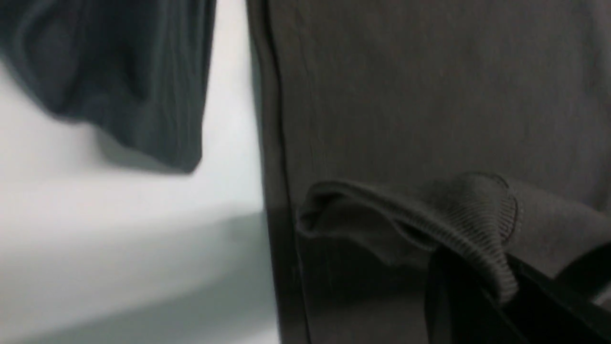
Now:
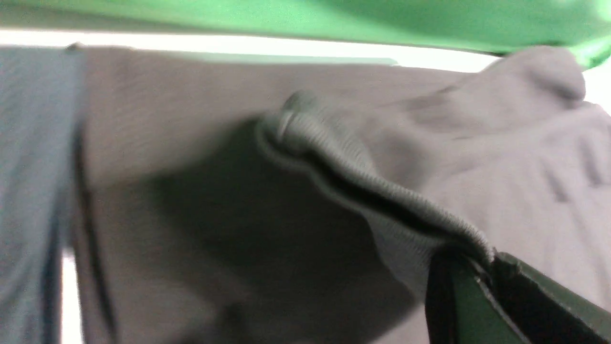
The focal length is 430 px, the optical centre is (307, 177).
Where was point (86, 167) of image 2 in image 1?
out of view
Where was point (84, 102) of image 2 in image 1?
out of view
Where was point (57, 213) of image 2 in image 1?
out of view
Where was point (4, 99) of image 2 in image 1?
out of view
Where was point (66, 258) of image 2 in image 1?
out of view
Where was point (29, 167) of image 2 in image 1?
out of view
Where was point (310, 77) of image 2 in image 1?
out of view
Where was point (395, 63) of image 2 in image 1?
out of view
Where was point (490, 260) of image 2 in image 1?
on the gripper
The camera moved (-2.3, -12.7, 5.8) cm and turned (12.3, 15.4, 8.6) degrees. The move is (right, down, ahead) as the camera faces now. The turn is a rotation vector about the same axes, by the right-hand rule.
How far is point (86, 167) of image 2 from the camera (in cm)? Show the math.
Same point in image 1: out of view, so can't triangulate
Depth by eye ≈ 15.0 cm
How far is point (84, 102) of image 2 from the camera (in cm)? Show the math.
Same point in image 1: out of view, so can't triangulate
Depth by eye ≈ 15.4 cm
